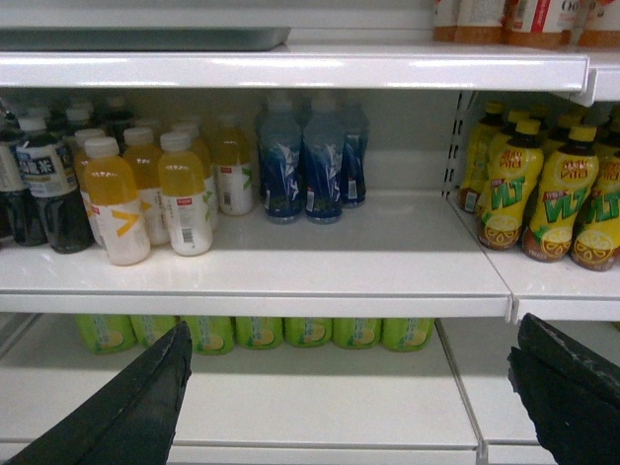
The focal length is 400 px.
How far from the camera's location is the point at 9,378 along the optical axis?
2.442 ft

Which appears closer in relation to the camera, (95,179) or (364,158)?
(95,179)

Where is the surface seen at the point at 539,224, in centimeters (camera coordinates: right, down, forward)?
(34.5, -1.2, 58.7)

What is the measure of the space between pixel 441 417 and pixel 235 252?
446 millimetres

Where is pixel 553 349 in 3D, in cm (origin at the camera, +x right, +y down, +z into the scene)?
(5.4, 2.6, 8.5)

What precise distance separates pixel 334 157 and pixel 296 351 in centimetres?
39.3

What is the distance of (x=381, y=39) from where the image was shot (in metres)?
0.691

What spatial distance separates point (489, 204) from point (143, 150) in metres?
0.539

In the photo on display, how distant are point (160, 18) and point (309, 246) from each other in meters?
0.470

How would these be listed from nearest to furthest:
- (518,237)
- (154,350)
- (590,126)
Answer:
1. (154,350)
2. (590,126)
3. (518,237)

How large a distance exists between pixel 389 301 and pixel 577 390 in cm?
46.7

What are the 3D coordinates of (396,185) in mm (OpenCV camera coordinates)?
(182, -100, 832)

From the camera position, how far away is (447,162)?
0.804 metres

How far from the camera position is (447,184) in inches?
32.51

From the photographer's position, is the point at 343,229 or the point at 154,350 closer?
the point at 154,350

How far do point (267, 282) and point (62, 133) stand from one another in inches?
14.99

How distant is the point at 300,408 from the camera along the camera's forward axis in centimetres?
68.1

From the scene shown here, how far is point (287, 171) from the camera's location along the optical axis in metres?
0.680

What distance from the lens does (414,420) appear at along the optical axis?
0.657 metres

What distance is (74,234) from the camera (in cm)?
62.8

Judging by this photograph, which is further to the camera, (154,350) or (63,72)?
(63,72)

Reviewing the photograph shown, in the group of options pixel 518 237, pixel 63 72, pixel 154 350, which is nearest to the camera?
pixel 154 350

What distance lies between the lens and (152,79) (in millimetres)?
400
